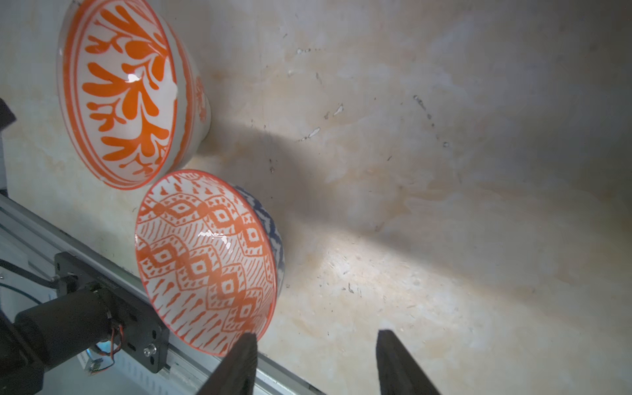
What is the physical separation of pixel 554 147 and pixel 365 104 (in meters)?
0.101

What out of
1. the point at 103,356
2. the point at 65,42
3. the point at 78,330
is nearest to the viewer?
the point at 65,42

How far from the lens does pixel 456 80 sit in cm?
12.5

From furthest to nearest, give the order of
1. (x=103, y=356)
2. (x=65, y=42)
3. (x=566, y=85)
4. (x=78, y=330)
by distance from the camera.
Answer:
(x=103, y=356) → (x=78, y=330) → (x=65, y=42) → (x=566, y=85)

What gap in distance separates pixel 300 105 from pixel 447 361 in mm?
195

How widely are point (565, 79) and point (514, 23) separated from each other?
0.118ft

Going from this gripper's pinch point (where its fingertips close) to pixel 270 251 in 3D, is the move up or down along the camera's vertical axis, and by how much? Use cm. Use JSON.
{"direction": "up", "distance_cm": 2.8}

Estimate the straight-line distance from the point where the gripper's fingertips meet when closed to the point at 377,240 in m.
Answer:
0.080

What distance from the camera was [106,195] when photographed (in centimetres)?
25.5

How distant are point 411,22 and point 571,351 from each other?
199 millimetres

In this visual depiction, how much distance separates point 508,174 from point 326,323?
15.5 centimetres

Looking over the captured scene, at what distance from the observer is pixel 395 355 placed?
0.252 feet

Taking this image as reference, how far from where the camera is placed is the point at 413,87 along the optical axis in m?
0.133

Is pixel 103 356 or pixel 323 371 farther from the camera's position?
pixel 103 356

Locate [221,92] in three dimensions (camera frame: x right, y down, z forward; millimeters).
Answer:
(-75, -87, 181)

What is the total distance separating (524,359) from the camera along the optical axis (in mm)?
135

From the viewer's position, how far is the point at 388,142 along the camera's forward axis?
0.142 meters

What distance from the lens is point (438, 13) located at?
123 millimetres

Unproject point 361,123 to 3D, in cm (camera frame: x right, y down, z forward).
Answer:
(3.2, -5.1, 14.6)

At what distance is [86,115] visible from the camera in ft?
0.545

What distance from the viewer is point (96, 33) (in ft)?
0.498

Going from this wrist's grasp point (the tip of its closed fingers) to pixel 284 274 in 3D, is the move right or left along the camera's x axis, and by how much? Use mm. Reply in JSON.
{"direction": "left", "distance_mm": 24}

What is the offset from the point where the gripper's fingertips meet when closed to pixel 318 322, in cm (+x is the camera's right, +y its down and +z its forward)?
(0.4, 3.8, 8.8)

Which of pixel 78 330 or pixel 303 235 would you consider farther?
pixel 78 330

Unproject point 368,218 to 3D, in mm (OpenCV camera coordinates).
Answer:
(38, 8, 155)

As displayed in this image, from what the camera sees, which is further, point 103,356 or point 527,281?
point 103,356

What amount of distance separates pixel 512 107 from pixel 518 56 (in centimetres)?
2.3
